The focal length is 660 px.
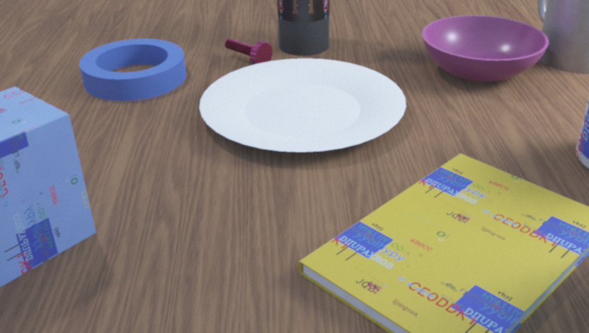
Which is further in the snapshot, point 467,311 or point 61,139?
point 61,139

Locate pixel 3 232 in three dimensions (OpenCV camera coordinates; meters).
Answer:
(-0.188, 0.043, 0.425)

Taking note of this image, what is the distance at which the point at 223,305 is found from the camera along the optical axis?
42.0 centimetres

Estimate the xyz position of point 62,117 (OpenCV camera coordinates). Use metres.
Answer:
(-0.151, -0.032, 0.430)

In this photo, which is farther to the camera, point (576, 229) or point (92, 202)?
point (92, 202)

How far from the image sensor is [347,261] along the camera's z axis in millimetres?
436

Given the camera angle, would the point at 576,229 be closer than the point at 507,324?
No

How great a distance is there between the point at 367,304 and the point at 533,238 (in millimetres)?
135

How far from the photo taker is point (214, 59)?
0.756 metres

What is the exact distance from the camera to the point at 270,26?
0.844 meters

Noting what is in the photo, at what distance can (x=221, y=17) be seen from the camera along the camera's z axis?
34.39 inches

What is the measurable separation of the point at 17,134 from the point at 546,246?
353 mm

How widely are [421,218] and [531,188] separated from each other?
0.319ft

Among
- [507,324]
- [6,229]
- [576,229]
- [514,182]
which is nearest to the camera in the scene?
[507,324]

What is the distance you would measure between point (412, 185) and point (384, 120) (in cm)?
8.9

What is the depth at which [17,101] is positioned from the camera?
44.8 centimetres

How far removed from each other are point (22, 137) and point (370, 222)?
0.240 m

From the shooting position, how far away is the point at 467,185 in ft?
1.671

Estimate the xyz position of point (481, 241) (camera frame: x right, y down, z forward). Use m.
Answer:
(0.128, 0.051, 0.452)

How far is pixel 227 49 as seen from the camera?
780 mm

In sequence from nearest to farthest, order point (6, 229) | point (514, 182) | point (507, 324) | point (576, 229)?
point (507, 324) < point (6, 229) < point (576, 229) < point (514, 182)

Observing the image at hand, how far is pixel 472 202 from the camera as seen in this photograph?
49.1 cm

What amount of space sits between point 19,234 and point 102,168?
0.134 metres
